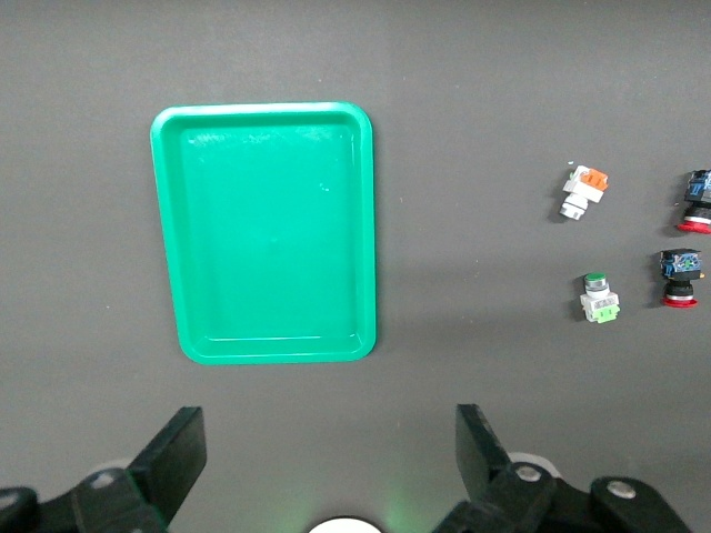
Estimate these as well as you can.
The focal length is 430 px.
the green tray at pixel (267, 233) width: 10.4 inches.
